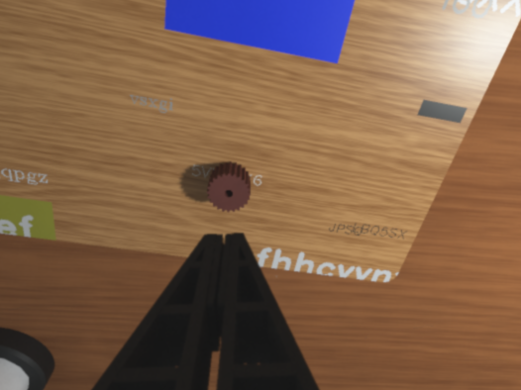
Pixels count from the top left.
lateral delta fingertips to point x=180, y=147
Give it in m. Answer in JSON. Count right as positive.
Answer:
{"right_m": -0.04}
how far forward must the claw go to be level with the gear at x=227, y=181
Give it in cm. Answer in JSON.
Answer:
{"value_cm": 13}
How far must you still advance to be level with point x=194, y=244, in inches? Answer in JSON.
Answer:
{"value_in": 6}
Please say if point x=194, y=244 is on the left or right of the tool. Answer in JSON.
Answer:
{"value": "left"}
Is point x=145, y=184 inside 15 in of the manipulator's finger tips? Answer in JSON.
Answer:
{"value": true}
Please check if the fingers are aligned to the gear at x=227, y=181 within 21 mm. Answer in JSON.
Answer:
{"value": false}
